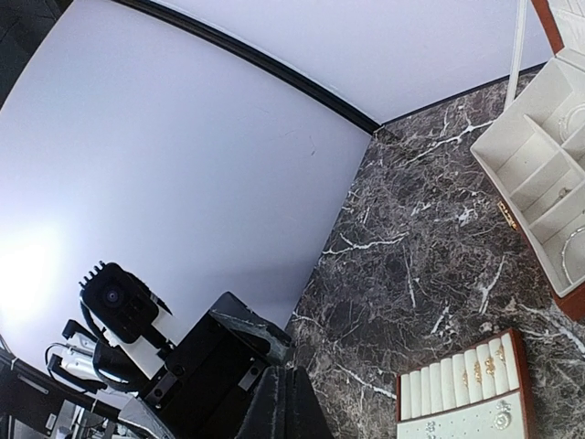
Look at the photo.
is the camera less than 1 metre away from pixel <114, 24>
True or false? True
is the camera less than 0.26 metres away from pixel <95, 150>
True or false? False
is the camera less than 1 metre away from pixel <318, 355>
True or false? True
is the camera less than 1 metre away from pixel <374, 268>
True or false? True
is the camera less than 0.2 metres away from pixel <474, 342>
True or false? False
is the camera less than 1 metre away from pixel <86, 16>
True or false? True
